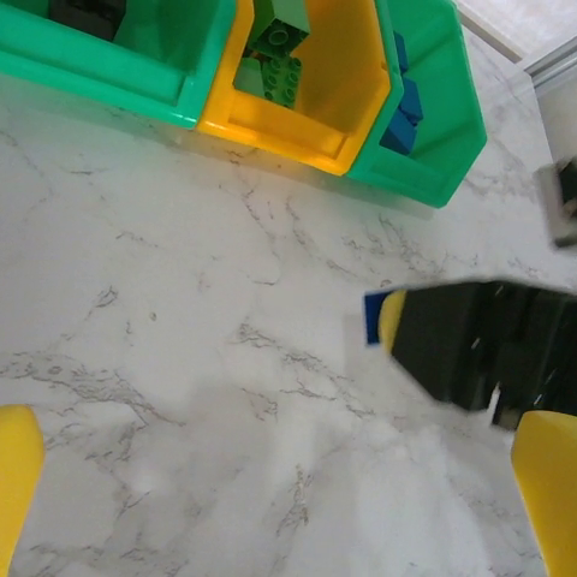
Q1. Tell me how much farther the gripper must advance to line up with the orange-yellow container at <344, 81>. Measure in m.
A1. 0.301 metres in the pointing direction.

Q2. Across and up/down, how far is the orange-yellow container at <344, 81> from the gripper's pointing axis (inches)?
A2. Move 1.8 inches to the right and 1.4 inches up.

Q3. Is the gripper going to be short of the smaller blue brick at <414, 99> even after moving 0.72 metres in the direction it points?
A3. no

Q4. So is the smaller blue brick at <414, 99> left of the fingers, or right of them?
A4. I'd say right.

